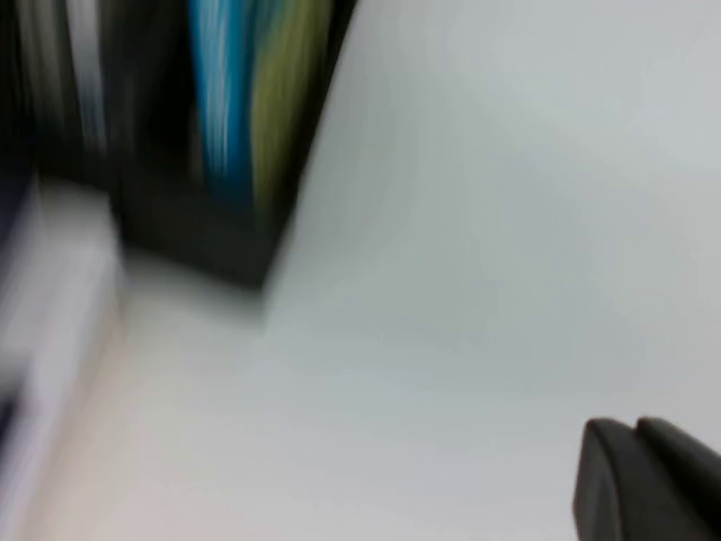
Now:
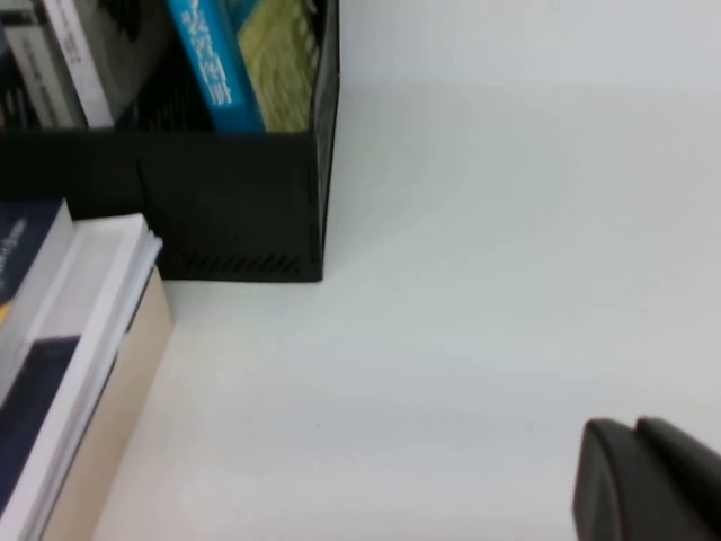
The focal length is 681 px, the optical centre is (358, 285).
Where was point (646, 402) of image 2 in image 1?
[494, 522]
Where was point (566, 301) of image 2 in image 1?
[467, 405]
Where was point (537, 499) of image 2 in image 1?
out of view
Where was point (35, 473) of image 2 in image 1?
out of view
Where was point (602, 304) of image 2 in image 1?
[494, 416]
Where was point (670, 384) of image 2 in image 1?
[518, 509]
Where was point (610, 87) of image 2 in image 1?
[584, 161]
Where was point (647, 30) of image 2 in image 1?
[636, 126]
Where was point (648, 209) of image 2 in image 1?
[564, 322]
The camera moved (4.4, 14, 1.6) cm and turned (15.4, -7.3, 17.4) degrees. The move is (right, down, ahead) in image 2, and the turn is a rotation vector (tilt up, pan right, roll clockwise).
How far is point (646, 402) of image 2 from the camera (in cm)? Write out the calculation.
Same point in image 1: (494, 522)
Lens distortion: small
With the camera's turn undone = (494, 522) rotated by (-15.4, 7.3, -17.4) degrees = (721, 689)
Shift in y = 689 - 402 = 287 px
Pixels from centre = 689 - 285 = 404 px
Depth = (focal length * move down - pixels from centre * move ahead) / shift = (681 * 14 - 404 * 1.6) / 287 = (9534 - 646.4) / 287 = 8887.6 / 287 = 31.0 cm
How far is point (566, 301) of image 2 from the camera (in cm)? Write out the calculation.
Same point in image 1: (467, 405)
Lens distortion: small
With the camera's turn undone = (467, 405) rotated by (-15.4, 7.3, -17.4) degrees = (636, 555)
Shift in y = 555 - 301 = 254 px
Pixels from centre = 555 - 285 = 270 px
Depth = (focal length * move down - pixels from centre * move ahead) / shift = (681 * 14 - 270 * 1.6) / 254 = (9534 - 432) / 254 = 9102 / 254 = 35.8 cm
